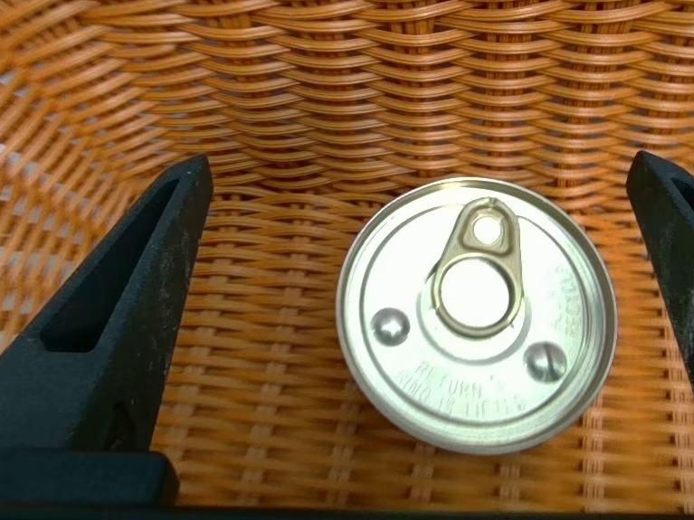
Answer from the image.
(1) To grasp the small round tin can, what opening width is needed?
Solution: 6.8 centimeters
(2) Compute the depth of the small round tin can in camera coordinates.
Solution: 14.7 centimeters
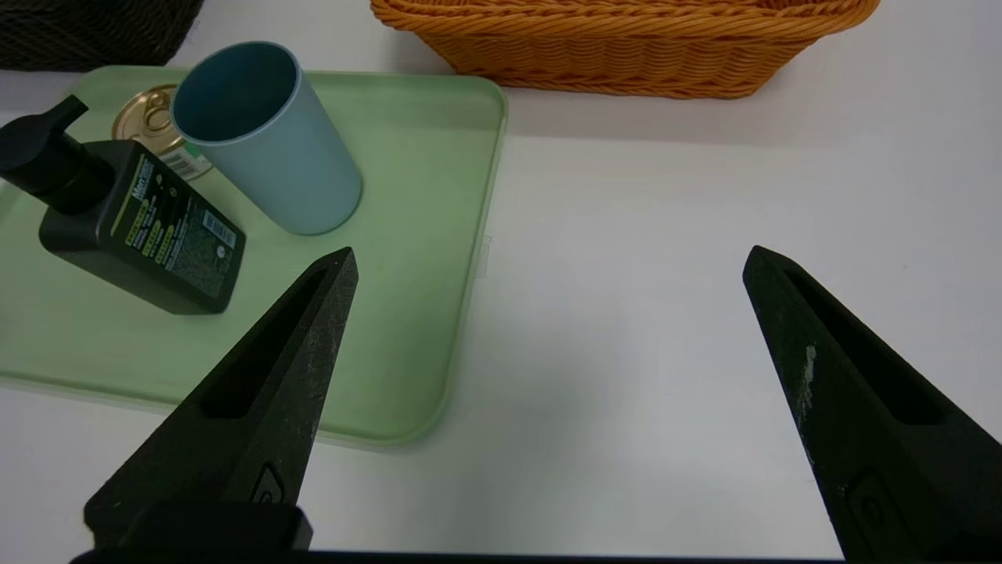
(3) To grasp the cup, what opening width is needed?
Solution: 6.6 centimeters
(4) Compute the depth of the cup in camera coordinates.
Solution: 30.8 centimeters
